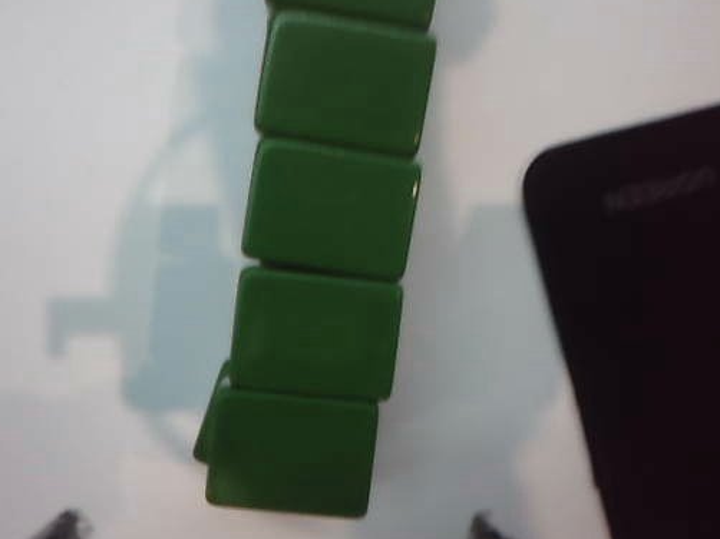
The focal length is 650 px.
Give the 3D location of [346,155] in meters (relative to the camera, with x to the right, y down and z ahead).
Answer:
(-0.004, -0.030, 0.171)

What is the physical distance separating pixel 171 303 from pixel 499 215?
11.3 centimetres

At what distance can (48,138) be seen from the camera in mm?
208

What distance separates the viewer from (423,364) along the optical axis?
220 millimetres

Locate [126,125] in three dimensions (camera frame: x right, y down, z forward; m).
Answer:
(-0.076, -0.047, 0.210)

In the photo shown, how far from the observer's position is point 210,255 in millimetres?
213

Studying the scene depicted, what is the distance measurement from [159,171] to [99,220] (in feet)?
0.083

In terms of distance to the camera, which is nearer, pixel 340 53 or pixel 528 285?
pixel 340 53

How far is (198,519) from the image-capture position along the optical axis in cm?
21.6

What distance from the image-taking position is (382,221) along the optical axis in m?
0.173

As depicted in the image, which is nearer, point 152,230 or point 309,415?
point 309,415

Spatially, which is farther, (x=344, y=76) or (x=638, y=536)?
(x=638, y=536)

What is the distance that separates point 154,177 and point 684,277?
7.02 inches

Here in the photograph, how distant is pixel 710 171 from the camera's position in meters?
0.221

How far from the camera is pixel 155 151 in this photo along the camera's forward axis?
21.1cm

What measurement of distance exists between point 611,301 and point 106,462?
0.176m

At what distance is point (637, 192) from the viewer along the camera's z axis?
8.65 inches

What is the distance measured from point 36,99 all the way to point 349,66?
10.8 cm

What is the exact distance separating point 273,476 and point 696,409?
0.145 meters

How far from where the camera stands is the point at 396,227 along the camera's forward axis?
173 mm

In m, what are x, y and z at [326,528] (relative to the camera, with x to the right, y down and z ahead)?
(-0.011, 0.088, 0.219)
